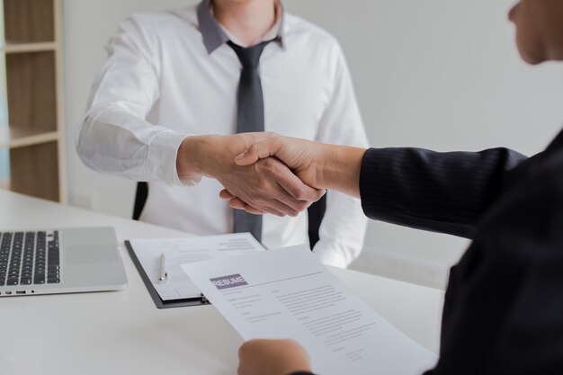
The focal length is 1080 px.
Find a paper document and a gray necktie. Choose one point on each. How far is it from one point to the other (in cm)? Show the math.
Paper document: pixel (185, 256), depth ≈ 185.2 cm
Gray necktie: pixel (250, 118), depth ≈ 225.4 cm
Difference across the image ≈ 28.0 cm
Depth difference = 225.4 - 185.2 = 40.2 cm
Straight-line distance = √(difference across the image² + depth difference²) = √(28.0² + 40.2²) = 49.0 cm
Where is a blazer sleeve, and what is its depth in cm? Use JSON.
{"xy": [433, 187], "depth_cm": 173.3}
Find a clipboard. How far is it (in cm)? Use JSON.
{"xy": [154, 290], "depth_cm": 173.6}
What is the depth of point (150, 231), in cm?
201.5
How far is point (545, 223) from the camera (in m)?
1.169
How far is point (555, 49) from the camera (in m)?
1.269
